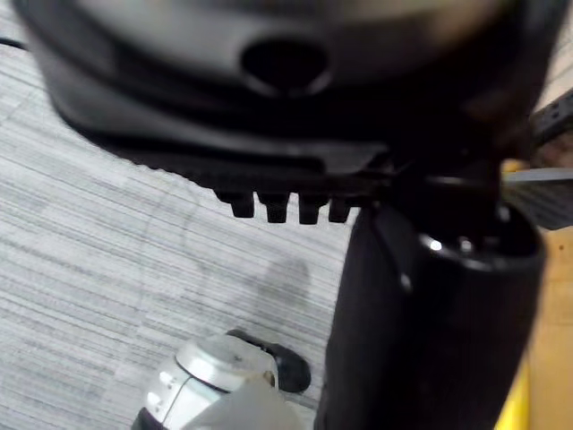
Q1. What distance is the floor @ column 107, row 252 from the camera at? Give it in cm. A rough figure will do.
A1. Approximately 56 centimetres.

Q2. Ranking the spot at pixel column 136, row 159 and the spot at pixel column 13, row 110 by distance from the camera, which comes out farther?
A2. The more distant is the spot at pixel column 13, row 110.

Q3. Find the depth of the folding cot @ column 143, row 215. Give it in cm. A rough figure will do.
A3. I can't find the folding cot in this picture.

Q4. What distance separates the spot at pixel column 145, row 343 from the camera? Give it in cm. A rough figure will do.
A4. Maybe 54 centimetres.

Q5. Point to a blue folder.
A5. I can't see the blue folder here.

